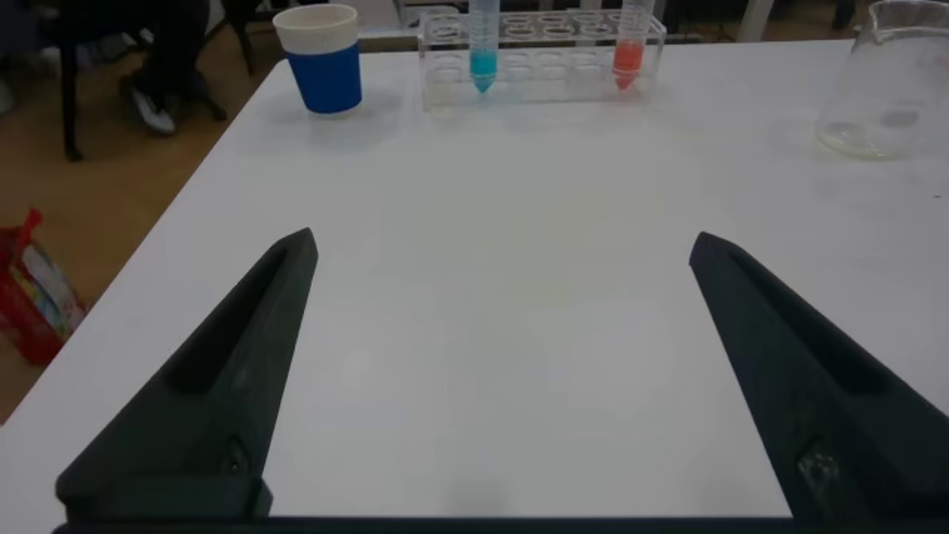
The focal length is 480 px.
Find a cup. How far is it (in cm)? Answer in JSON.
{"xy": [318, 28], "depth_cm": 41.4}
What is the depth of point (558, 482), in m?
0.220
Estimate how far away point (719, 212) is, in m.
0.361
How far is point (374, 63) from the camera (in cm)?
58.9
